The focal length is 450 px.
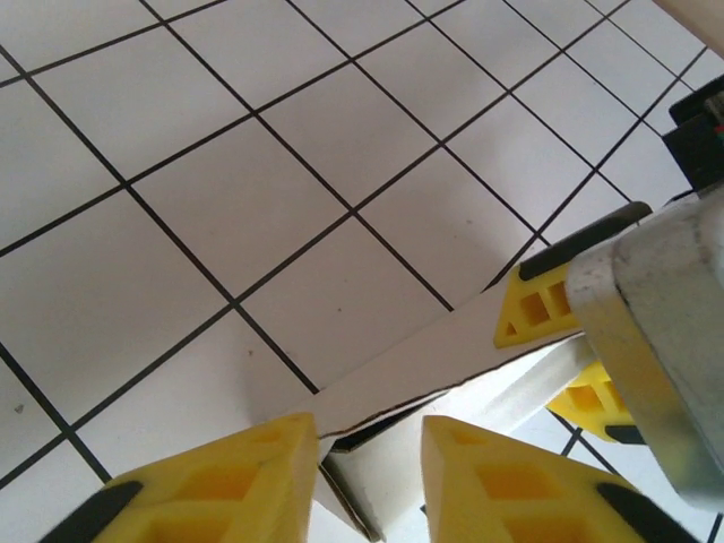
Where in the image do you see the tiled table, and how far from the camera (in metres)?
(261,204), 0.286 metres

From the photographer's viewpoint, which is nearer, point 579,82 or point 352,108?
point 352,108

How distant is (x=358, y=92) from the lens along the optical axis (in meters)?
0.344

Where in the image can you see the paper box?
(419,352)

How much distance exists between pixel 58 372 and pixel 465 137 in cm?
31.2

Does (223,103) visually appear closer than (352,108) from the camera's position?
Yes

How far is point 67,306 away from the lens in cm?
23.4

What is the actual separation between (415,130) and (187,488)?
31.9cm

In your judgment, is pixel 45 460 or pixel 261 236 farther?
pixel 261 236

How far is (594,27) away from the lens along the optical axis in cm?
46.5

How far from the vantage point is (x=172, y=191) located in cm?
27.4

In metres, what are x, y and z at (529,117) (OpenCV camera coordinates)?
(0.146, -0.135, 0.383)

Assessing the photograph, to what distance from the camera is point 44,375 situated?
21.9cm

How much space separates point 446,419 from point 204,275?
8.01 inches

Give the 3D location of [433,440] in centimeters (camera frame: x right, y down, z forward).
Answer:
(1.3, 3.0, 8.0)

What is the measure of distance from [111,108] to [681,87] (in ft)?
1.744

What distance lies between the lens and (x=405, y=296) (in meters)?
0.285

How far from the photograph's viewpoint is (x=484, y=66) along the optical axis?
15.55 inches

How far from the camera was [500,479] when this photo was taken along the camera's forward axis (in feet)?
0.229
